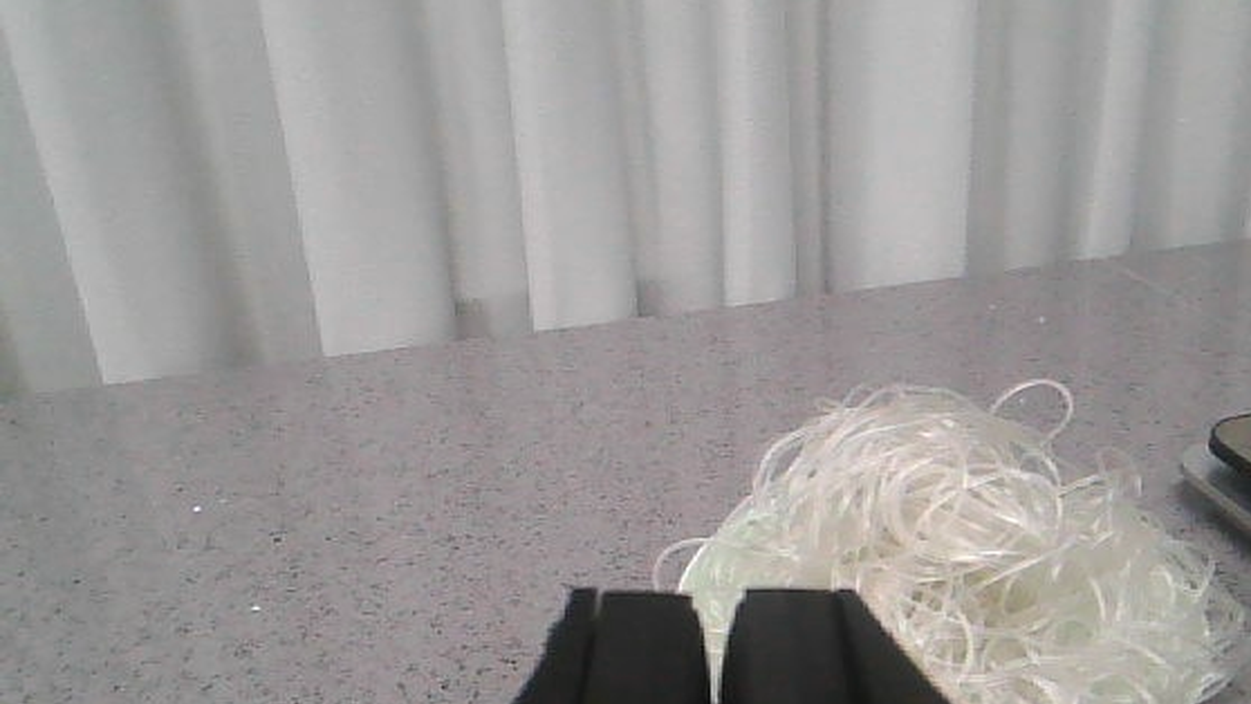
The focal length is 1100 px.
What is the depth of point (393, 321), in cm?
70.9
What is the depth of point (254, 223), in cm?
69.9
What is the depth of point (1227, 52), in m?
0.765
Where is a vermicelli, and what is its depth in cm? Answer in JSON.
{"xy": [989, 561], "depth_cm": 33.8}
